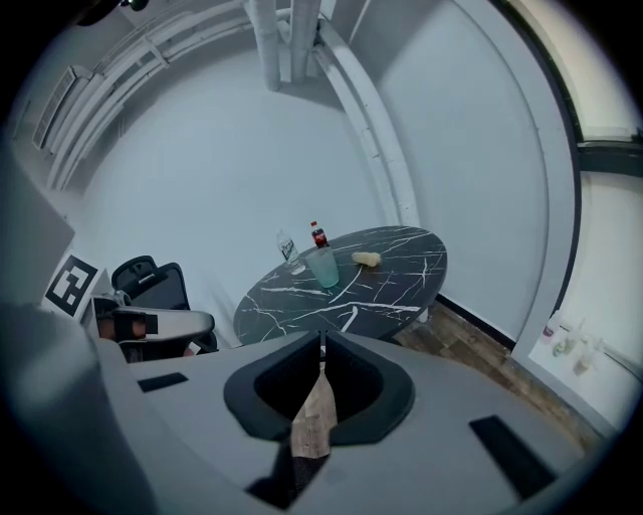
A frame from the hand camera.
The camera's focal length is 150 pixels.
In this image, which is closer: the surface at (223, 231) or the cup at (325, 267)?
cup at (325, 267)
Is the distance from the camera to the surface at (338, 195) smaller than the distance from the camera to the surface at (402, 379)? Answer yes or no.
No
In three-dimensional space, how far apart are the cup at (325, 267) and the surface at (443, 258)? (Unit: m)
0.304
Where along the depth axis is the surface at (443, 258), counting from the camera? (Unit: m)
0.319
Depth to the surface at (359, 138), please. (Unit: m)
0.734
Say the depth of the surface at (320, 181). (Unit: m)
1.030
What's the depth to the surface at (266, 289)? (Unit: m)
0.596
